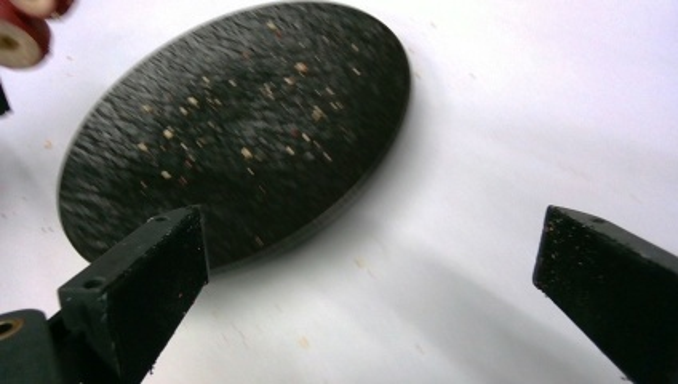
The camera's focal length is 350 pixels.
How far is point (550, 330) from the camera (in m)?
0.120
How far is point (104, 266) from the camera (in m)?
0.063
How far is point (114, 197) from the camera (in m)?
0.190
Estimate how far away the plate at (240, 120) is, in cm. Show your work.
Actual span ≈ 19.9 cm
Edge pixels: (60, 183), (408, 93)
Apparent span = √((408 - 60)² + (183 - 93)²) = 359 px
Depth = focal length × actual span / apparent span = 350 × 19.9 / 359 = 19.4 cm
